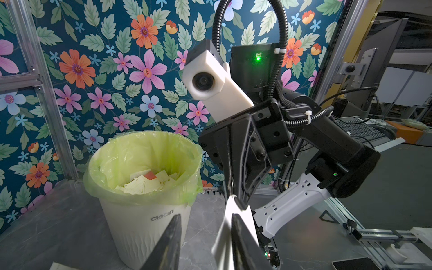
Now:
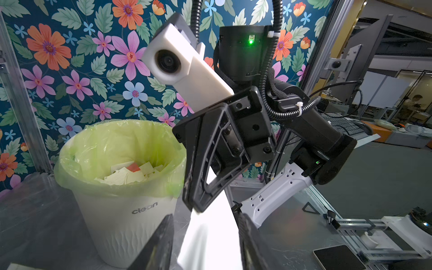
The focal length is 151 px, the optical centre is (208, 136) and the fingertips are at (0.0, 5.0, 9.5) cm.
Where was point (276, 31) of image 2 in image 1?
[282, 48]
